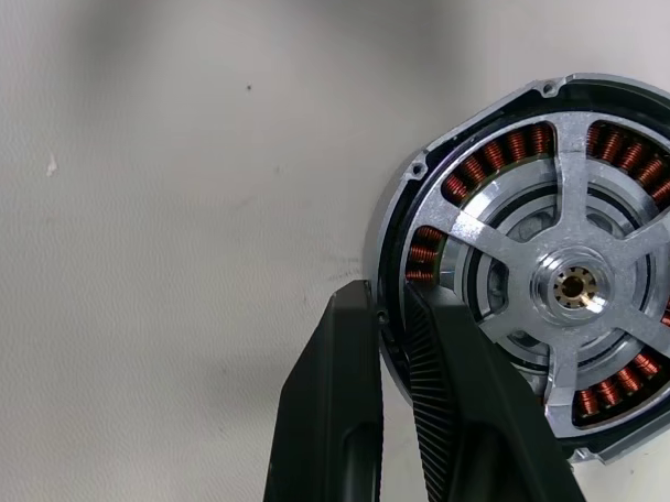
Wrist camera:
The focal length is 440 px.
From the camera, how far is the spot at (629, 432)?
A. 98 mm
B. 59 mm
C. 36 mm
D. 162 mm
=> A.
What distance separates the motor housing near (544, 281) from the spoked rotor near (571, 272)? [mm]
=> 6 mm
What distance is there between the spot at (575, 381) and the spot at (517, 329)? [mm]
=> 18 mm
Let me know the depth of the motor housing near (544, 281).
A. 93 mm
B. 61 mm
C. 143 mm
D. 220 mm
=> A.
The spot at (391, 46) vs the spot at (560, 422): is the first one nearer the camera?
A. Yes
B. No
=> B.
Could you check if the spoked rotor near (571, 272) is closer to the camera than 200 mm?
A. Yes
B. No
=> A.
